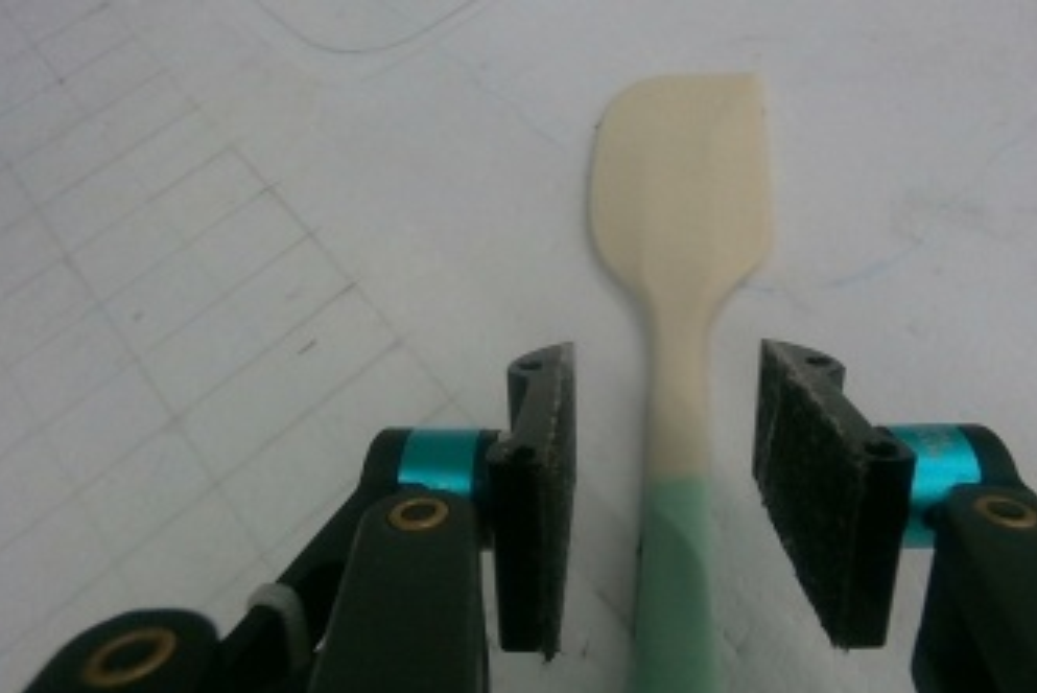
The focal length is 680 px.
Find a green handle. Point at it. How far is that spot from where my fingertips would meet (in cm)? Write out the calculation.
Where the fingertips would meet: at (653, 414), depth ≈ 11.2 cm
Green handle: at (675, 672), depth ≈ 11.7 cm
Ahead = object depth - fingertip depth = 11.7 - 11.2 = 0.5 cm
Right of the fingertips ≈ 0.4 cm
Down from the fingertips ≈ 4.5 cm
Total distance = √(ahead² + right² + down²) = √(0.5² + 0.4² + 4.5²) = 4.5 cm
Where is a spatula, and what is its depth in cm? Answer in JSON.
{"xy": [678, 189], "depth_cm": 16.1}
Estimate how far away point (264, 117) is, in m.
0.18
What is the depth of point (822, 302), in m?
0.15
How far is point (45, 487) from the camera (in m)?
0.14
